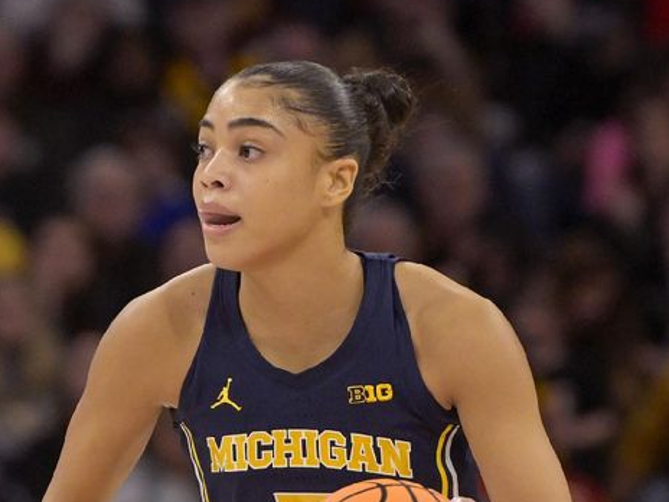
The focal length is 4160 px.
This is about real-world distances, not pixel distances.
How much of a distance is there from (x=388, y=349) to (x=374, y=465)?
0.26 meters

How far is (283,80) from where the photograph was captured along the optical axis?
8219mm

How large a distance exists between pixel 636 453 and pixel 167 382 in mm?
9423

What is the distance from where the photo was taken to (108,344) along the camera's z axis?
8.44 meters

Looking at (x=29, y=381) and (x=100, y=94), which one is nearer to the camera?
(x=29, y=381)

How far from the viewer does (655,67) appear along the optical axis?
855 inches

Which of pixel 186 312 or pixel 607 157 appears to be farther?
pixel 607 157

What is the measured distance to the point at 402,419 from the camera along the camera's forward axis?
810cm

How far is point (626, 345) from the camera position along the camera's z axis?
59.6 ft

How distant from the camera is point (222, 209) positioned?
26.3 feet

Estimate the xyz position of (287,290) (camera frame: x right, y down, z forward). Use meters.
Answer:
(-0.09, 0.08, 8.34)

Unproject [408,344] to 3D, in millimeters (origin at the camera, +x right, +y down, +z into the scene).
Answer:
(146, 183, 8200)

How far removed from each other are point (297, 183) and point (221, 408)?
48 centimetres

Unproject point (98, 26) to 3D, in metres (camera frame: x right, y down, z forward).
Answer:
(-1.17, -1.11, 20.62)

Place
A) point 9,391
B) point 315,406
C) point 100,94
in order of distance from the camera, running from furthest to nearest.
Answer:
point 100,94, point 9,391, point 315,406

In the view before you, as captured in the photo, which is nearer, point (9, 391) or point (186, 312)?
point (186, 312)

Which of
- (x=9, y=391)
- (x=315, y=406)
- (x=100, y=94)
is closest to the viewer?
(x=315, y=406)

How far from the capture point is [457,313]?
321 inches

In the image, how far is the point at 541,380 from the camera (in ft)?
56.9

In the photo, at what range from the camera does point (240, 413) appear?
26.9 feet

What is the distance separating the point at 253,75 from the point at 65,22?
12.4m

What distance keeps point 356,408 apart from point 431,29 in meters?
13.1

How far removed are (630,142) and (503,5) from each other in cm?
263
